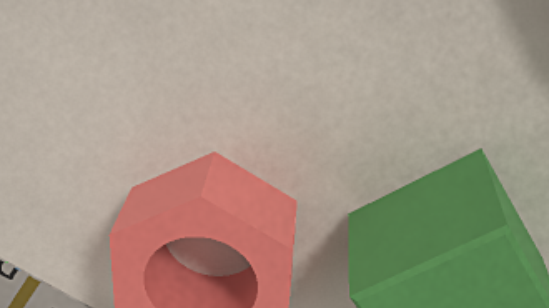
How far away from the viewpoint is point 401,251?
15.3 centimetres

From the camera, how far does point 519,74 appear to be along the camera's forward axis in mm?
162

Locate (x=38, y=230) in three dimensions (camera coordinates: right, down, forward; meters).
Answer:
(-0.057, 0.019, 0.189)

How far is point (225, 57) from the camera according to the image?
6.50 inches

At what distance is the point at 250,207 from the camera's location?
16.5 cm

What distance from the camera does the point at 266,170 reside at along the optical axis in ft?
0.580

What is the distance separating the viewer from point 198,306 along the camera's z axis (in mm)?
180

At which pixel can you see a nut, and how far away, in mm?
(192,295), 183 mm

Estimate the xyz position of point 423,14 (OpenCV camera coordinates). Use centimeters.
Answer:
(3.0, -2.8, 15.8)

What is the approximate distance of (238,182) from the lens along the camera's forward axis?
170 mm

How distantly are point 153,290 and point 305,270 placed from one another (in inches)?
1.48

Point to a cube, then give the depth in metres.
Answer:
[453,280], 0.146 metres

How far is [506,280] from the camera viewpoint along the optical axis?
5.73 inches
